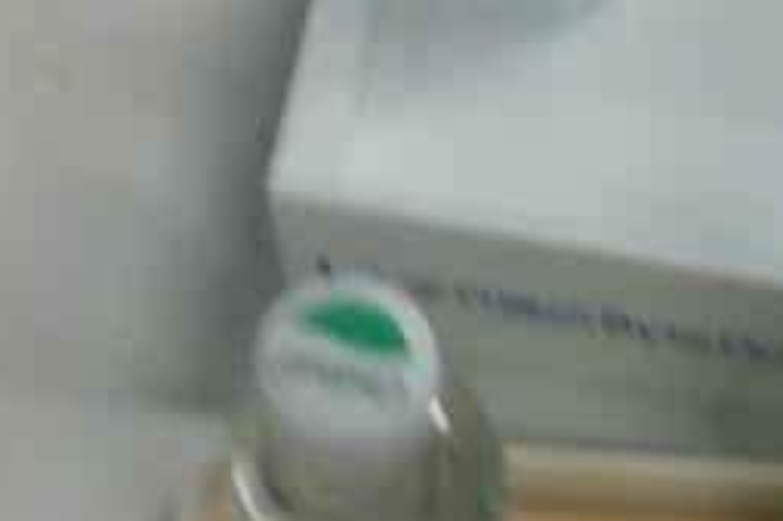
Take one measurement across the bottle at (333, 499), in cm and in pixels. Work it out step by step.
True size ≈ 5.2 cm
Endpoints: (229, 499), (504, 499)
Size in pixels = 504 - 229 = 275 px
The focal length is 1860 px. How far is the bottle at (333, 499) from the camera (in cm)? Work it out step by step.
Distance = focal length * true size / size in pixels = 1860 * 5.2 / 275 = 35.2 cm
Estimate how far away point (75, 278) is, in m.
0.528
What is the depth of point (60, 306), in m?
0.524
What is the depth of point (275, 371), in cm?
32.0
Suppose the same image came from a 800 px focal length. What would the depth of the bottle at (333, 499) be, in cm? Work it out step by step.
Distance = focal length * true size / size in pixels = 800 * 5.2 / 275 = 15.1 cm
